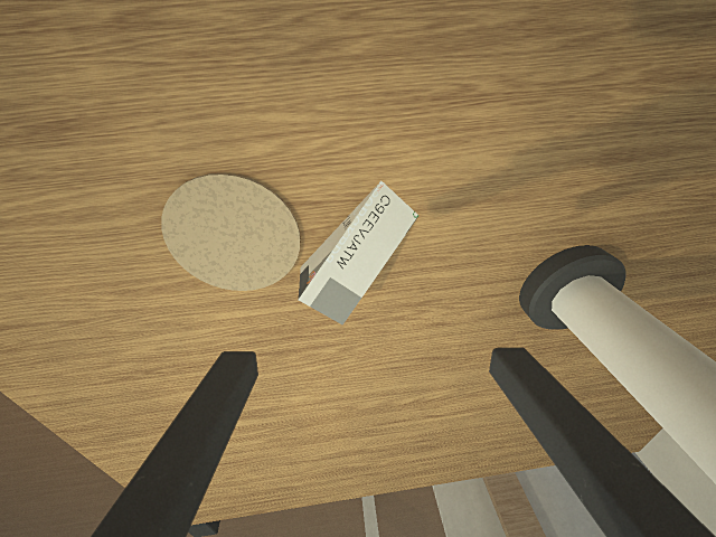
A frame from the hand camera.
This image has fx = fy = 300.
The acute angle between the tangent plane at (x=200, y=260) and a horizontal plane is 0 degrees.
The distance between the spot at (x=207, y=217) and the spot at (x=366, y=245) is 0.12 m.
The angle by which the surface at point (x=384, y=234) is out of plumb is 66 degrees.
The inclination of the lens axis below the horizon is 55 degrees.
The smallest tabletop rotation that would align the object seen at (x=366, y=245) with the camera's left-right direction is 47 degrees.
